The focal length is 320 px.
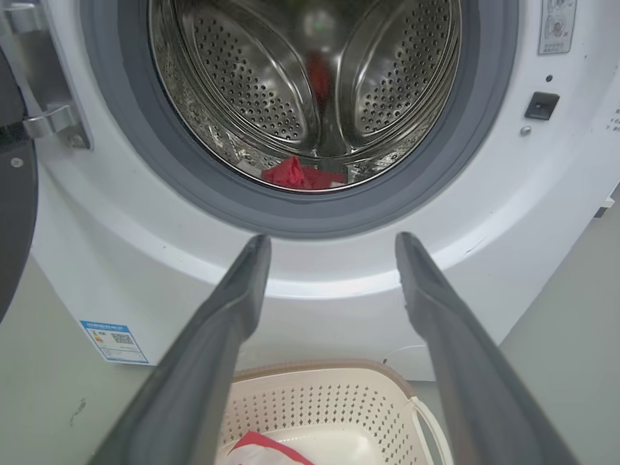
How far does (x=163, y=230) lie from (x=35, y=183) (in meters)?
0.12

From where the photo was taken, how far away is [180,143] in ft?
1.14

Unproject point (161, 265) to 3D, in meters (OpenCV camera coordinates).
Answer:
(-0.166, 0.037, 0.373)

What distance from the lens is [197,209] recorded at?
0.34m

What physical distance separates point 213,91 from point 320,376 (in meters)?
0.56

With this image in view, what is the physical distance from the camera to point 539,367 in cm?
56.0

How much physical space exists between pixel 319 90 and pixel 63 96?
1.456 ft

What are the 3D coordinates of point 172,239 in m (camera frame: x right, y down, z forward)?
(-0.155, 0.008, 0.372)

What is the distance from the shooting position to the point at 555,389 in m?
0.53

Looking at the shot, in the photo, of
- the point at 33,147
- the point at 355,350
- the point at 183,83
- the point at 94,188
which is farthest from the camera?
the point at 183,83

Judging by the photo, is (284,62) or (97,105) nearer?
(97,105)

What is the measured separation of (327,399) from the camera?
452mm

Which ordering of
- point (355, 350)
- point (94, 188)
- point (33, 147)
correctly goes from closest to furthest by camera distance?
point (33, 147), point (94, 188), point (355, 350)

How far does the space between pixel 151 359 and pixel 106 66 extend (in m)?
0.43

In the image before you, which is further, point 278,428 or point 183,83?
point 183,83

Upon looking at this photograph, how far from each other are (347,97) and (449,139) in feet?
1.31

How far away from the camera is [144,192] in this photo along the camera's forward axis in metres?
0.34

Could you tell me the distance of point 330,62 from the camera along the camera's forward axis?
0.59 metres

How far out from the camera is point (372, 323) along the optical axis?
416 mm

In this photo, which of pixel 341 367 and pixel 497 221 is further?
pixel 341 367

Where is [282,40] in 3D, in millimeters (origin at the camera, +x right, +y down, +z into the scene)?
(-51, -348, 568)

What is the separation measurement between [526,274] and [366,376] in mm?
238

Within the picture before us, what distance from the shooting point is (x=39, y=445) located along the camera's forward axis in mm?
472
